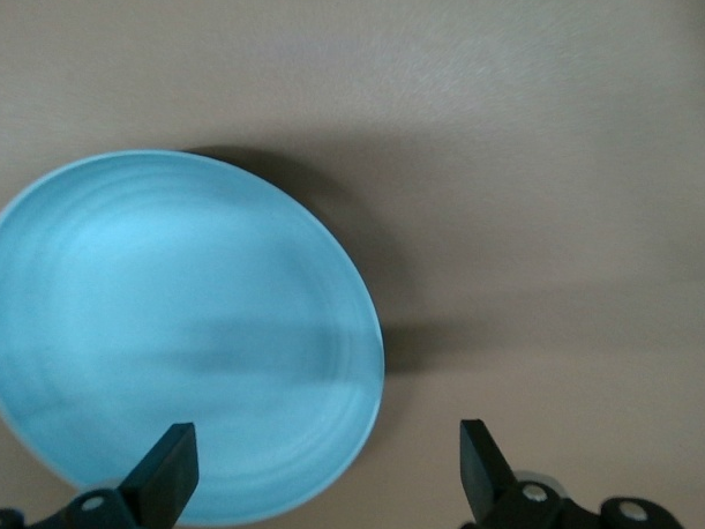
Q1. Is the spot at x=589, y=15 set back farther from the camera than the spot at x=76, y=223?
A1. No.

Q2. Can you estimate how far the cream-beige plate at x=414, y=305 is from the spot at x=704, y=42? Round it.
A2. Cream-beige plate not found.

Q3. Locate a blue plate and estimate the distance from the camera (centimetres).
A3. x=184, y=330, 23 centimeters

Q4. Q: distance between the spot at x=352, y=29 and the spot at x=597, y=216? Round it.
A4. 14 centimeters.

